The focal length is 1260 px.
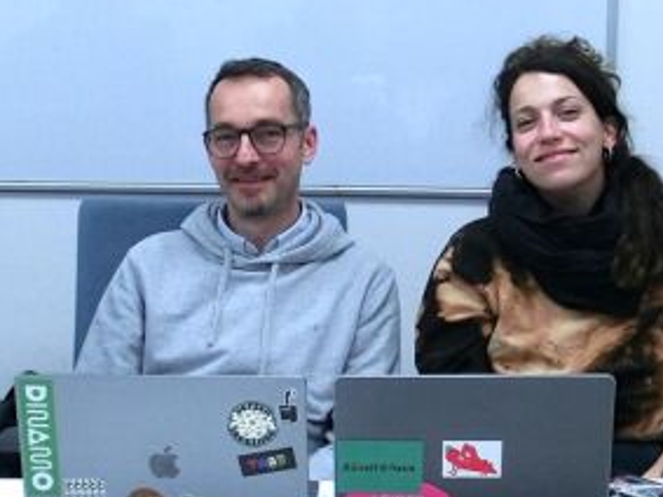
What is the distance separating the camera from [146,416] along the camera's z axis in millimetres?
1254

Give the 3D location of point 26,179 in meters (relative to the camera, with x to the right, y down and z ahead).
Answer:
(-0.67, -0.15, 2.81)

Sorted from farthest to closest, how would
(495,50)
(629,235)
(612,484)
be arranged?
(495,50) > (629,235) > (612,484)

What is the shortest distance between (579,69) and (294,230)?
539mm

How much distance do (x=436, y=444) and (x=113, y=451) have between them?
32 cm

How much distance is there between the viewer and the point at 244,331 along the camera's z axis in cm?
206

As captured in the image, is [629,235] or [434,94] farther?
[434,94]

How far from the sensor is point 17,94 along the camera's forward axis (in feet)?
9.09

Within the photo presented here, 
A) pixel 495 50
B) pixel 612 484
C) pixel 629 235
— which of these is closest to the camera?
pixel 612 484

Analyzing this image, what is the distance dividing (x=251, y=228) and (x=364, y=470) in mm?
875

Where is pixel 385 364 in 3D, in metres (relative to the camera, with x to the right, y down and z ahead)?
(0.09, 0.19, 2.07)

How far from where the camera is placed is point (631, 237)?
6.50 ft

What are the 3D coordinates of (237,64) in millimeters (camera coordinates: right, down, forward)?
(-157, -308, 2127)

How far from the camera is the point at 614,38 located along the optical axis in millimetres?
2691

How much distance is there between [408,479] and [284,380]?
0.17 metres

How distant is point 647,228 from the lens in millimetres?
1985

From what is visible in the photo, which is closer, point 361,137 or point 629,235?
point 629,235

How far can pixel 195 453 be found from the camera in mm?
1261

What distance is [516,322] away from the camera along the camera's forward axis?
6.65 ft

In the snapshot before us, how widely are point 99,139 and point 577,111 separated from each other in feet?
3.88

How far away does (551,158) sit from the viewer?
6.56 feet

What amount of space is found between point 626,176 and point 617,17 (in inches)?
28.7

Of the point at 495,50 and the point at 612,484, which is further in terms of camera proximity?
the point at 495,50
